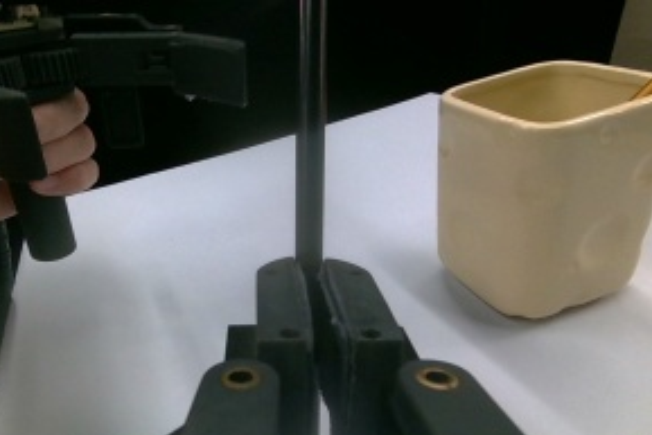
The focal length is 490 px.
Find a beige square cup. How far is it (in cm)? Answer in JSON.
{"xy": [556, 149], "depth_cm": 20.2}
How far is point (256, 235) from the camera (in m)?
0.39
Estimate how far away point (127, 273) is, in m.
0.38
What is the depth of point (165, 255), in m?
0.39
